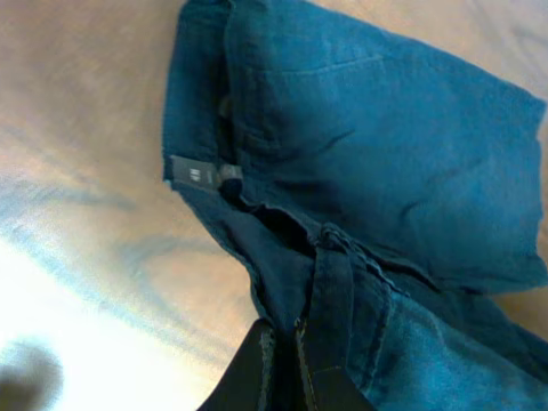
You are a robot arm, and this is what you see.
> How far off is point 467,147 from whoever took this picture? Roughly is fine.
Roughly 43 cm.
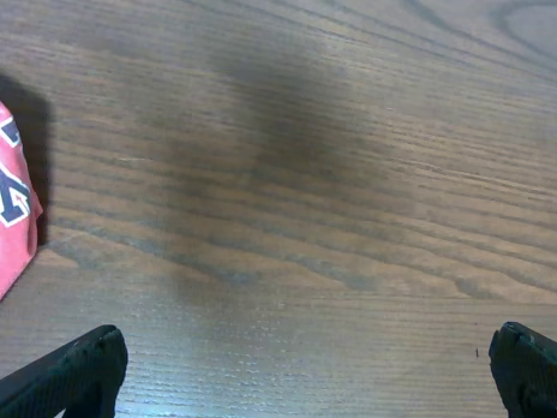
> How far off is point 367,224 from whoever took this picture? Roughly is fine.
Roughly 26 cm.
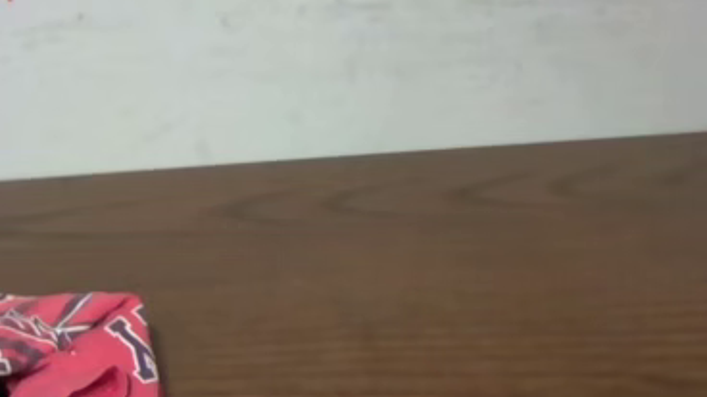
> How far off is point 389,66 from whoever took this picture? Roughly is fine.
Roughly 60 cm.
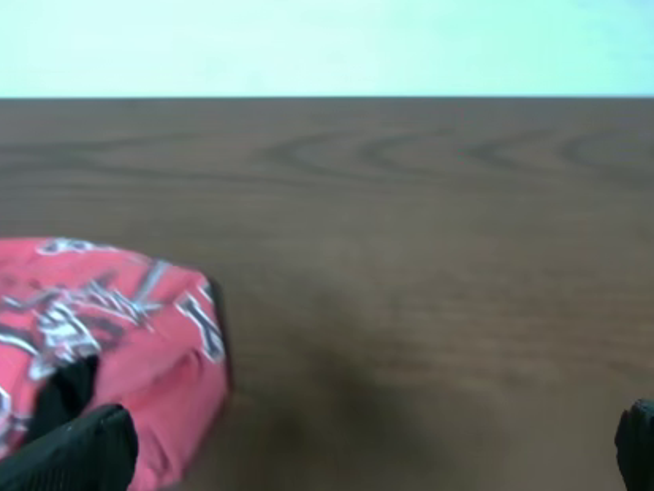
> How far off is point 604,355 from whoever took this picture? Roughly is fine.
Roughly 35 cm.
